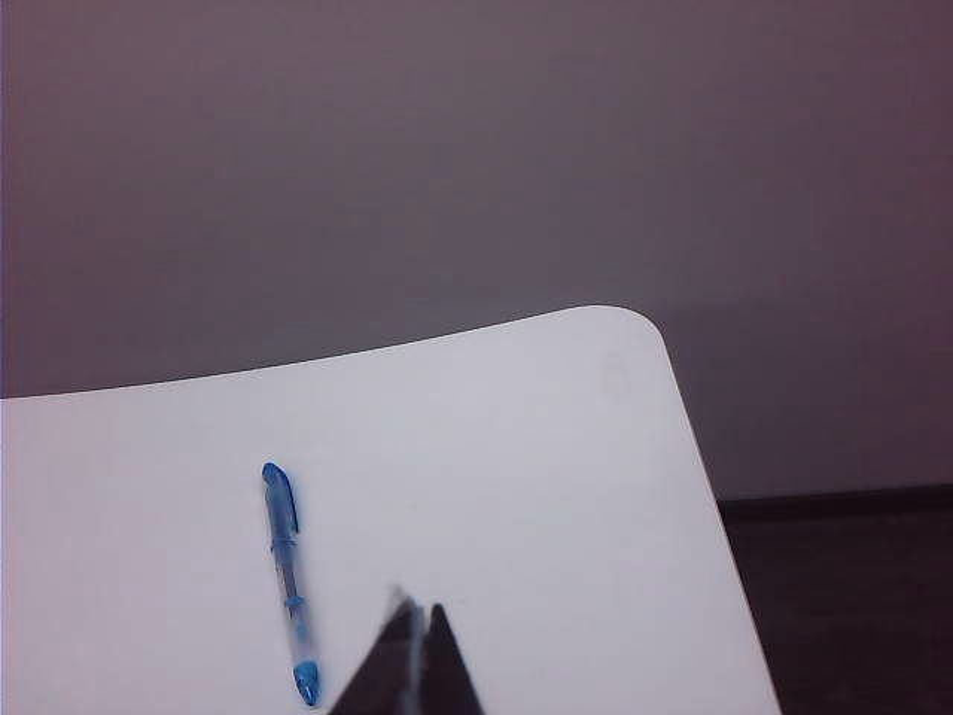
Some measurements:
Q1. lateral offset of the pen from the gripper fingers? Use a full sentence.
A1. To line the gripper up with the pen, it needs to move 107 millimeters to the left.

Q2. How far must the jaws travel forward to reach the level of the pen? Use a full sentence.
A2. Measured along the approach axis, the fingertips are short of the pen by 210 millimeters.

